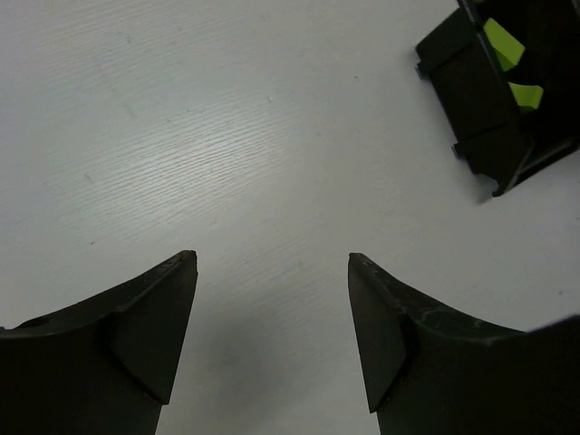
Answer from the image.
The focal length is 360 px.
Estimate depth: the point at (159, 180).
11.6 inches

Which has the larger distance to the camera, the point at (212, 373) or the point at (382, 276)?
the point at (212, 373)

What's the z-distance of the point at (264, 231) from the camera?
12.3 inches

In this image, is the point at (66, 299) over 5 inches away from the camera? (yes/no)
yes

